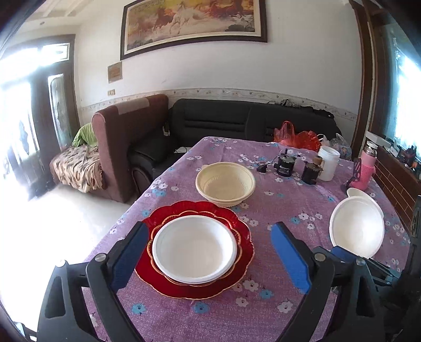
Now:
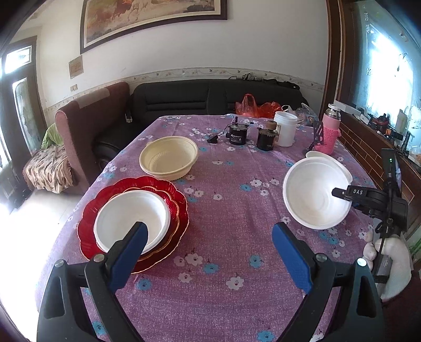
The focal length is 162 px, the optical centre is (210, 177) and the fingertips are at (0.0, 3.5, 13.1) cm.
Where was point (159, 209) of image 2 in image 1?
[222, 238]
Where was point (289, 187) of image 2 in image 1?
[334, 223]
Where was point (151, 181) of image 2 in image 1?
[211, 207]
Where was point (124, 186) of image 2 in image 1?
[182, 208]
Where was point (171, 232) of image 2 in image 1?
[234, 260]
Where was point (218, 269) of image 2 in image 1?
[272, 295]
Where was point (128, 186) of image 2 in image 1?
[185, 209]
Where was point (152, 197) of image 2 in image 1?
[215, 225]
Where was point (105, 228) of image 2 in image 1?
[163, 250]
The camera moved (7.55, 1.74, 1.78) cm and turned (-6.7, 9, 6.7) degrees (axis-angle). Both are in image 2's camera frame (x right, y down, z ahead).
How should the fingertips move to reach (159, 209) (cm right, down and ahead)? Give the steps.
Same point in image 1: (222, 238)
Lens distortion: too large to triangulate
Depth by eye ≈ 26.1 cm
Right of the camera ≈ -8.7 cm
Down from the camera ≈ 5.4 cm
Offset = (right, down, depth) − fingertips = (-8.7, 5.4, 26.1) − (0.0, 3.5, 13.1) = (-8.7, 1.9, 13.0) cm
Between the fingers? no
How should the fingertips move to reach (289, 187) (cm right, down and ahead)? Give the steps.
Same point in image 1: (334, 223)
Lens distortion: too large to triangulate
Depth by eye ≈ 29.8 cm
Right of the camera ≈ 16.0 cm
Down from the camera ≈ 2.1 cm
Offset = (right, down, depth) − fingertips = (16.0, 2.1, 29.8) − (0.0, 3.5, 13.1) = (16.0, -1.4, 16.7) cm
Between the fingers? no
